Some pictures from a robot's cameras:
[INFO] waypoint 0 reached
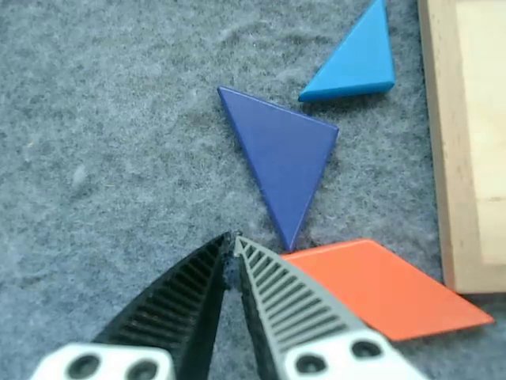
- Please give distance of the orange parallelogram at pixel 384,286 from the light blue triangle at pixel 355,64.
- About 3.0 inches
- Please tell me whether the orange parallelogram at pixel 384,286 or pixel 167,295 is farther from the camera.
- The orange parallelogram at pixel 384,286
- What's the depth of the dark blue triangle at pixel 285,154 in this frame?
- About 5.0 inches
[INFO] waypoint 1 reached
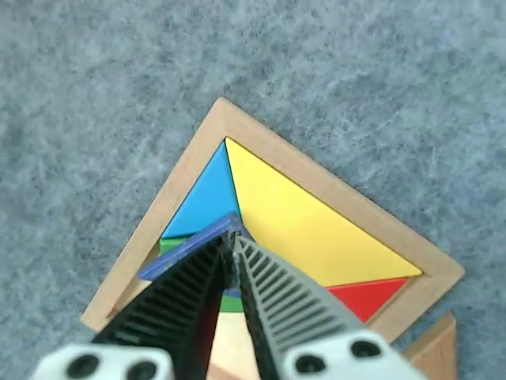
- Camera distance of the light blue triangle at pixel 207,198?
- About 5.5 inches
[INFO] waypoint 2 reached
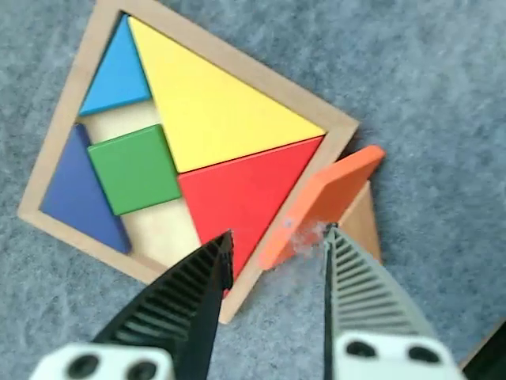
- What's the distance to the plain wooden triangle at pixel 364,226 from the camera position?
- About 6.5 inches
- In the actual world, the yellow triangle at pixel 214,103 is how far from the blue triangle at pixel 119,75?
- About 1.7 inches
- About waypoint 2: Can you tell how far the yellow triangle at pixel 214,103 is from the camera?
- About 6.1 inches
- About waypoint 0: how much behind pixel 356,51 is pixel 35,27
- About 0.8 inches
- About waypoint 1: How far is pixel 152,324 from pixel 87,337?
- About 4.6 inches
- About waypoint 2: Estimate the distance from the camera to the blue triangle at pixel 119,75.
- About 6.1 inches
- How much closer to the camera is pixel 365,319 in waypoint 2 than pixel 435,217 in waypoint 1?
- 2.5 inches
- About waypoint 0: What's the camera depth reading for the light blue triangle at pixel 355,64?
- About 5.0 inches
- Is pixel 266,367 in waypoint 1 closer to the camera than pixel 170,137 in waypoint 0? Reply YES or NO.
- YES
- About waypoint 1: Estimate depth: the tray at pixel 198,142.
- About 5.2 inches
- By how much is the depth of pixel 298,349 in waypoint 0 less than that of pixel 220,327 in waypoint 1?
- 3.8 inches
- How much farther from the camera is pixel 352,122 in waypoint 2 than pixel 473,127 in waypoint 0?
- 1.0 inches
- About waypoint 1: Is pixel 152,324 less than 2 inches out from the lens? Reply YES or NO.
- NO
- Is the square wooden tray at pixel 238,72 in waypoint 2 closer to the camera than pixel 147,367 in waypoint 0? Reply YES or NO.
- NO
